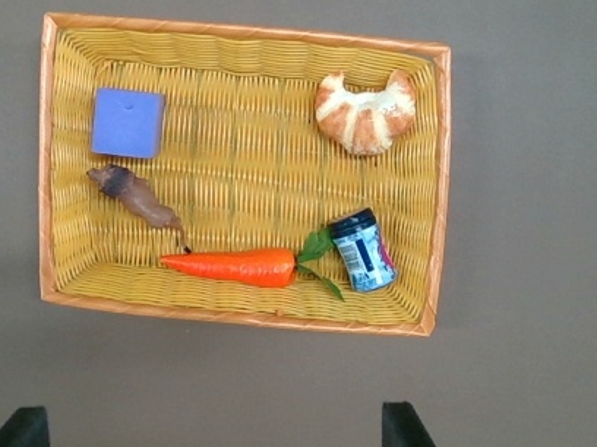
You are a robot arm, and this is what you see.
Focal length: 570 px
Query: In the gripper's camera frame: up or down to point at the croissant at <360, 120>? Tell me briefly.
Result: The gripper should go up.
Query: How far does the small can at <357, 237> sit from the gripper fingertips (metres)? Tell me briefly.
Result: 0.418 meters.
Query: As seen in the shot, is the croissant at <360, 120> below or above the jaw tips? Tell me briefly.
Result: The croissant at <360, 120> appears above the jaw tips in the shot.
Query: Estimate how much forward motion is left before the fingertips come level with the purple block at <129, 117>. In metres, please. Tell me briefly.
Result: The purple block at <129, 117> is 0.392 meters ahead.
